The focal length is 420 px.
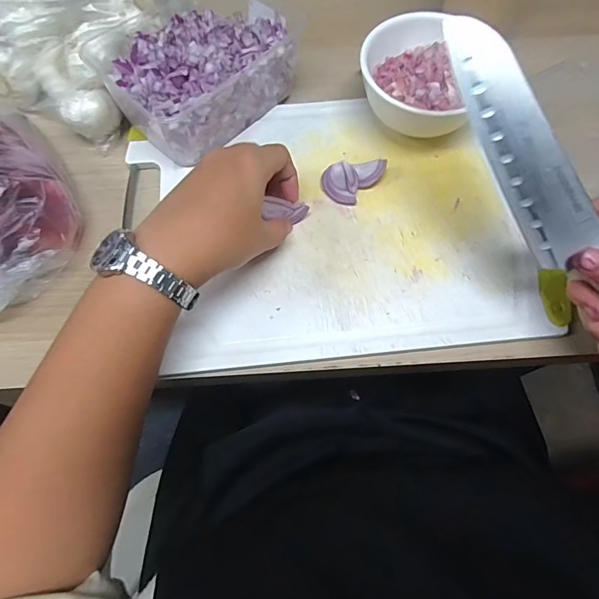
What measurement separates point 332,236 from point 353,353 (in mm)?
101

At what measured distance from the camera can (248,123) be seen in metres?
0.385

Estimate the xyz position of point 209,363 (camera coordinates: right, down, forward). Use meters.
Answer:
(-0.067, 0.047, 0.308)

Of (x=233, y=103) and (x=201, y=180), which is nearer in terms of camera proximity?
(x=201, y=180)

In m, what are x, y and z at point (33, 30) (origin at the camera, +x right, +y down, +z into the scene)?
(-0.229, -0.231, 0.358)

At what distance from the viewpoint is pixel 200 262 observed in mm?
244

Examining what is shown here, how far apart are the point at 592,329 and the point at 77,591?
13.36 inches

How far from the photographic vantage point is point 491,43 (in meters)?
0.245

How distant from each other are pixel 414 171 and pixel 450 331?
14.9 cm

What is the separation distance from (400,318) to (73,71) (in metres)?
0.349

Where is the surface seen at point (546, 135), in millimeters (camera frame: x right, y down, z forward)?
(148, -98, 250)

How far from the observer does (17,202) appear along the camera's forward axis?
29.5 centimetres

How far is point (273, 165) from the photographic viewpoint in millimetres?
300

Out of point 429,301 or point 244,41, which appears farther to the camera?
point 244,41

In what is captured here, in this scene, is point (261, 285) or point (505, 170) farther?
point (261, 285)

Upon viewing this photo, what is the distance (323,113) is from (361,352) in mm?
230

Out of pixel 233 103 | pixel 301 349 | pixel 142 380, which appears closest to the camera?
pixel 142 380

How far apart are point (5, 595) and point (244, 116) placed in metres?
0.363

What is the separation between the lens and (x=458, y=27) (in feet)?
0.812

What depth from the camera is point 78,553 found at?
23.0 centimetres

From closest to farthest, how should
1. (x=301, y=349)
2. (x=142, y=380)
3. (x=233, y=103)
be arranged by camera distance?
1. (x=142, y=380)
2. (x=301, y=349)
3. (x=233, y=103)

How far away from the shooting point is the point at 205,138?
0.353 metres

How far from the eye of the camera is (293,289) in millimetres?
327
